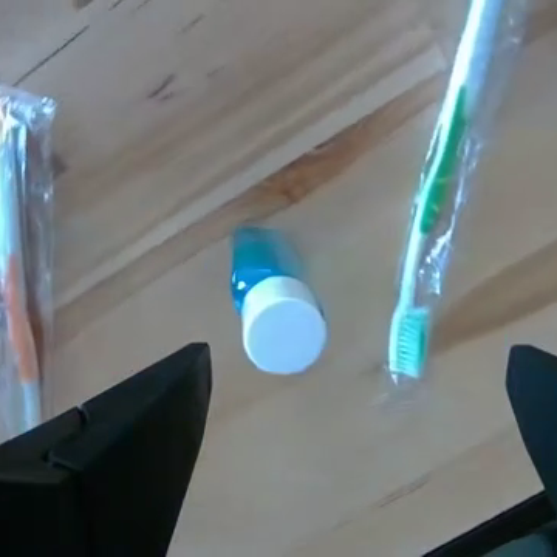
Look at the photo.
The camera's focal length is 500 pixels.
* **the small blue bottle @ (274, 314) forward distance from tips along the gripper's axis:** 1.0 inches
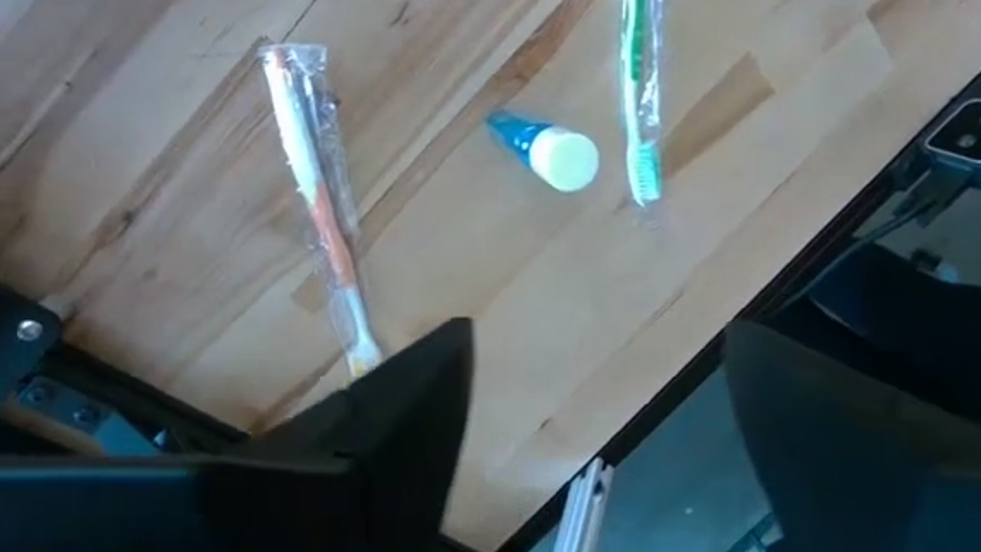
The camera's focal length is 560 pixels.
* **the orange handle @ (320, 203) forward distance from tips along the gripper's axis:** 6.7 inches
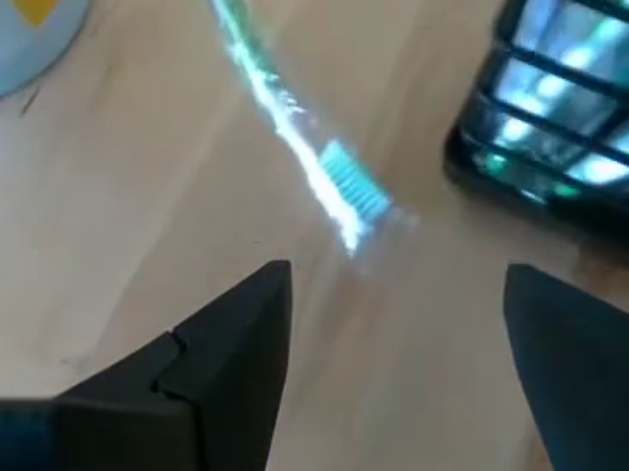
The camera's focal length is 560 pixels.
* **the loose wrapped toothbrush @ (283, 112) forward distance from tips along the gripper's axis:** 4.5 inches
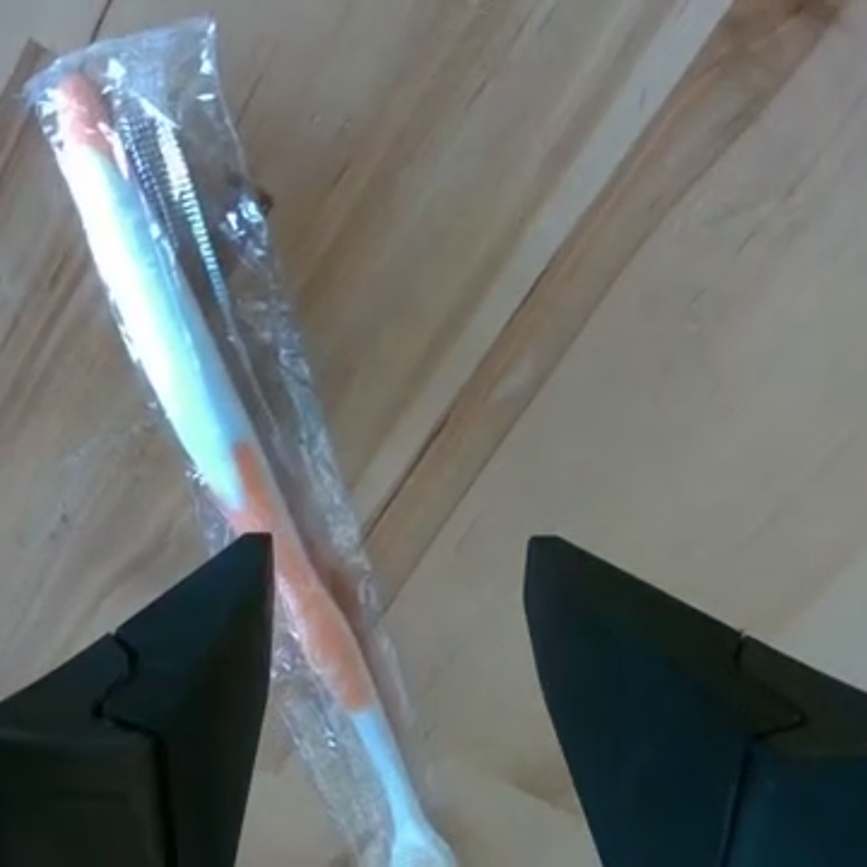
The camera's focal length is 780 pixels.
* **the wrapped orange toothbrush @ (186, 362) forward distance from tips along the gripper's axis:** 1.0 inches
